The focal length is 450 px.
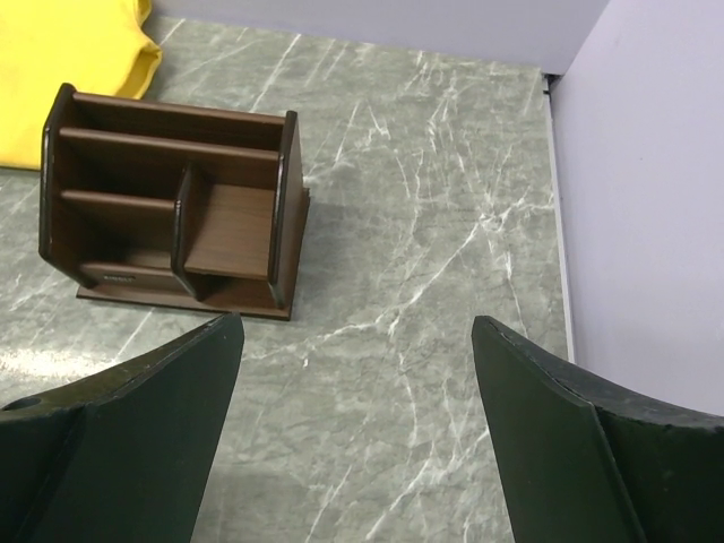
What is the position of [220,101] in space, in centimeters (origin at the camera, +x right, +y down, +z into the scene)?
(-17.8, -19.9, 52.4)

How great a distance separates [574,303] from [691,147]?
7.95 inches

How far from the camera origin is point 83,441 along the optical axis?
0.069 m

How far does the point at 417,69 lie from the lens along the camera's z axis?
57.3cm

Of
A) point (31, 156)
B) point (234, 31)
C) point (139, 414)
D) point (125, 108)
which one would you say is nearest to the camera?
point (139, 414)

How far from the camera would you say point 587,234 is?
497 mm

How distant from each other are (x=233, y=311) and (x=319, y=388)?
0.351ft

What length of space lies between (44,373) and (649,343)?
534mm

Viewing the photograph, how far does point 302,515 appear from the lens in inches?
14.56

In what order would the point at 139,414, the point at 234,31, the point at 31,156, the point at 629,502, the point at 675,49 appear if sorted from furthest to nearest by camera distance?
the point at 234,31
the point at 31,156
the point at 675,49
the point at 139,414
the point at 629,502

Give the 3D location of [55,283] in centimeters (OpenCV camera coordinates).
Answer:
(-30.3, 1.4, 42.5)

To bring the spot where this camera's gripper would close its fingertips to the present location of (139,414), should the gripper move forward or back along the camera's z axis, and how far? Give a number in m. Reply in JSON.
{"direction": "back", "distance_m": 0.064}

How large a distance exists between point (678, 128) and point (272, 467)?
455 mm

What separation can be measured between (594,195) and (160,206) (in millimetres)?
442

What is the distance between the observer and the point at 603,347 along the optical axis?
444 millimetres

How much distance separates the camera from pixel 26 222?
1.461ft

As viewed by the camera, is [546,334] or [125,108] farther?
[546,334]

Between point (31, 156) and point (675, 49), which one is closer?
point (675, 49)

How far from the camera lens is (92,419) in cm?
7.2

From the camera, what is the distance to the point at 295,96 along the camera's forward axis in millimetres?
537

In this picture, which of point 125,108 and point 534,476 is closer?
point 534,476

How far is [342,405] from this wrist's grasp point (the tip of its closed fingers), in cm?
27.9

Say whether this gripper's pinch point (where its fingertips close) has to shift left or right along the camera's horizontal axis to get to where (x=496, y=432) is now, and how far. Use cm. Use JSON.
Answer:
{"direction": "right", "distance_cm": 4.0}

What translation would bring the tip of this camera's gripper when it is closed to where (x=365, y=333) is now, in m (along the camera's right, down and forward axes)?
(0.001, 0.044, 0.285)

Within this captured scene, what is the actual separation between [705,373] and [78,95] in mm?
522

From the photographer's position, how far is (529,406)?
0.308ft

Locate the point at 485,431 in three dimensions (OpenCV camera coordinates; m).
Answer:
(0.107, 0.151, 0.410)
